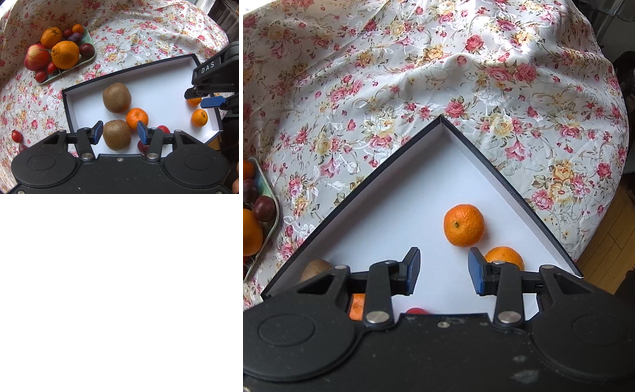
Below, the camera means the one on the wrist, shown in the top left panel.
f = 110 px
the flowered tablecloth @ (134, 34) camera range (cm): 27.7
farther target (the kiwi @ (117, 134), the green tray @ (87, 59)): green tray
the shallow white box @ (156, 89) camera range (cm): 24.0
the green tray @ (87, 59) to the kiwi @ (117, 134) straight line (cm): 19.1
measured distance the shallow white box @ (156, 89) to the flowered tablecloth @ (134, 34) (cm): 17.0
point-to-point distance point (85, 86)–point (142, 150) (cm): 16.7
